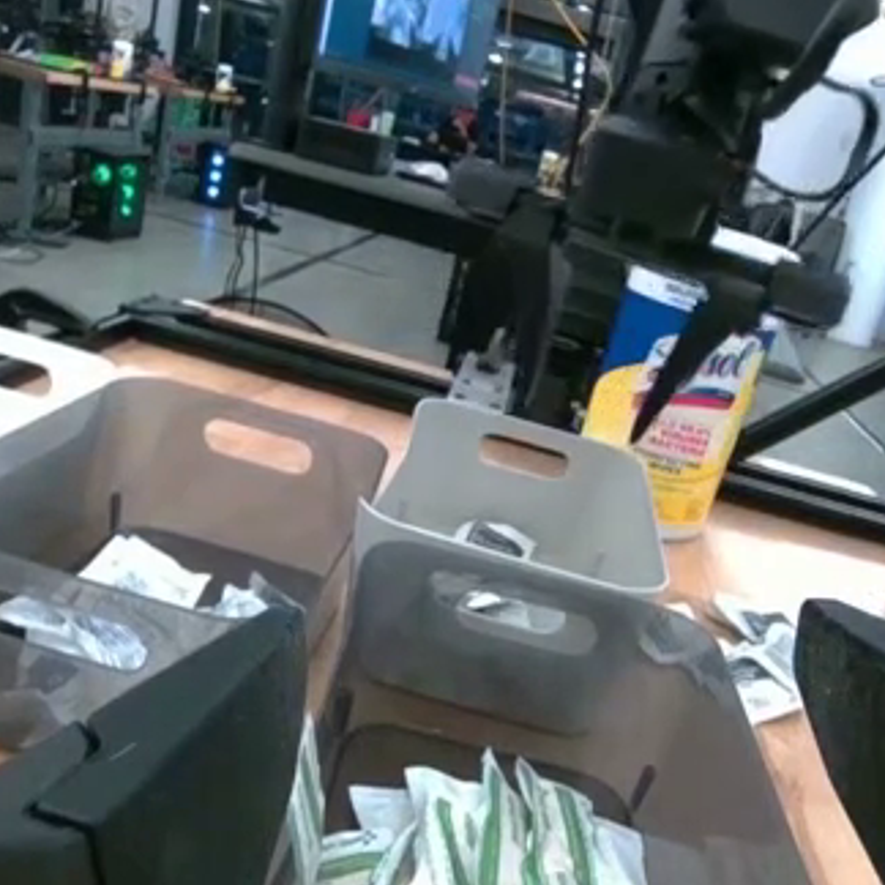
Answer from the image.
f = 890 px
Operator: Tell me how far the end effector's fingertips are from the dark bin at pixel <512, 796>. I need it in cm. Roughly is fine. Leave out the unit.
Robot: 25
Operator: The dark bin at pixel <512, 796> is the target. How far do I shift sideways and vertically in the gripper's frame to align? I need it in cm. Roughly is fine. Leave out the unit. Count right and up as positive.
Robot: [1, -18]
